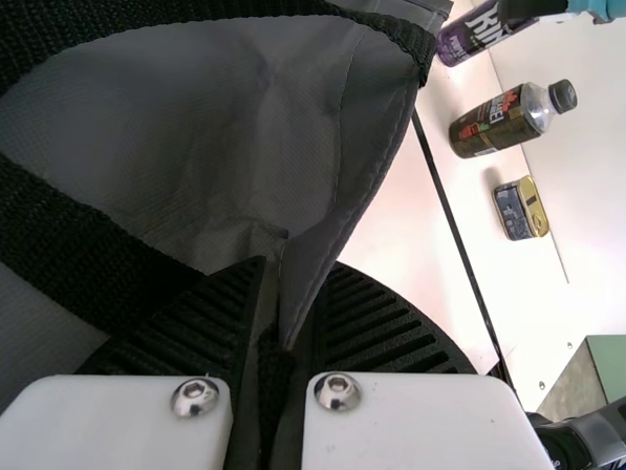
What's the distance from my viewpoint to the bottle at (499, 122)?
A. 21.7 in
B. 11.8 in
A
depth from camera for the SPAM tin at (520, 210)
A. 25.2 in
B. 37.3 in
C. 17.0 in
D. 11.5 in
A
Estimate, in the real 3D scene, the distance from the point at (600, 38) to the bottle at (499, 122).
A. 10.4 in
B. 32.7 in
C. 15.2 in
D. 22.3 in
A
Camera-to-point at (542, 47) range?
A. 54.2 in
B. 27.2 in
C. 107.9 in
B
farther from camera: the point at (157, 131) or the point at (600, 38)?
A. the point at (157, 131)
B. the point at (600, 38)
B
What's the distance to the point at (455, 319) from the camera position?
A. 9.9 in
B. 21.0 in
C. 44.7 in
B
